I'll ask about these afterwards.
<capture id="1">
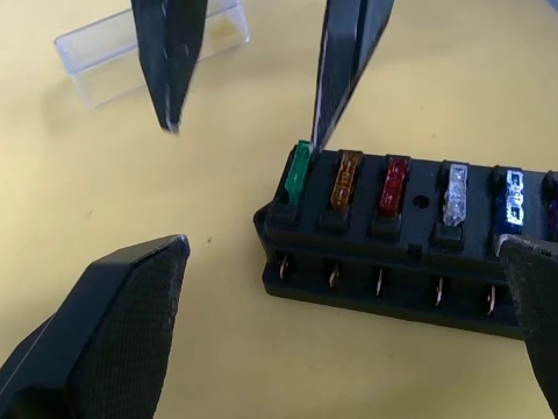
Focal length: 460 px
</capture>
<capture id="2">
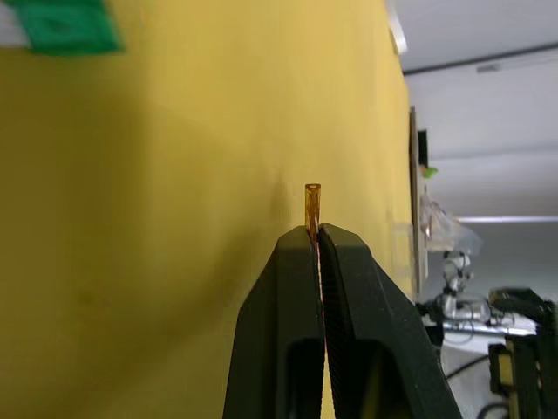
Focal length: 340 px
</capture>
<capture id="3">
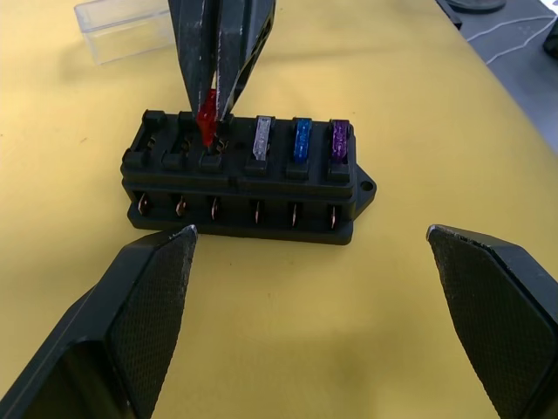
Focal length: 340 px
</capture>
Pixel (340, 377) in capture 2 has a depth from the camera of 6 cm.
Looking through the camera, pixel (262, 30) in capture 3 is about 12 cm away.
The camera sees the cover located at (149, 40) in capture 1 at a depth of 12 cm.
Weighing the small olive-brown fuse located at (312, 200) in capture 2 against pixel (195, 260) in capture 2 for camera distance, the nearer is pixel (195, 260) in capture 2.
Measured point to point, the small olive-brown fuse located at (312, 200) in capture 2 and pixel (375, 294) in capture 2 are 5 cm apart.
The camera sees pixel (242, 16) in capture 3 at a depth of 11 cm.
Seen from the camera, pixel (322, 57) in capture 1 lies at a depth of 11 cm.
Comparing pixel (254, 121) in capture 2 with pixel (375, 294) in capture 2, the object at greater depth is pixel (254, 121) in capture 2.
